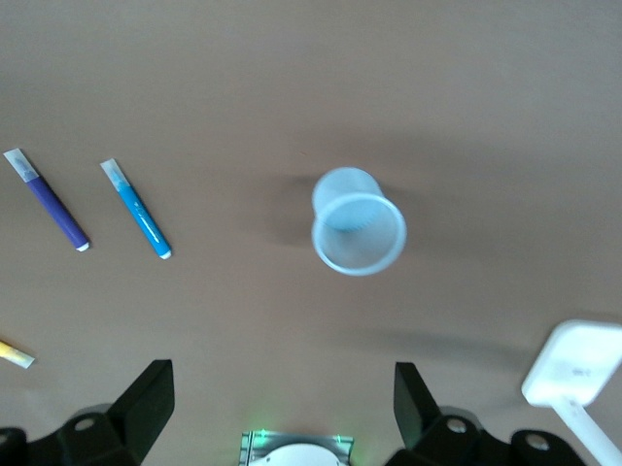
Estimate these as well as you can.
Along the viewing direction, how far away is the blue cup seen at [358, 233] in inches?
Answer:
Roughly 18.2 inches.
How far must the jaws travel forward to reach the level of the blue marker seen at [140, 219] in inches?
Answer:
Estimated 11.4 inches.
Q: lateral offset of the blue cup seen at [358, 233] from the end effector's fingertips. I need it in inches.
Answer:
From here, 2.7 inches to the right.
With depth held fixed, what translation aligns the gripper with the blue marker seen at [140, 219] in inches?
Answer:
It needs 7.6 inches to the left and 1.7 inches up.
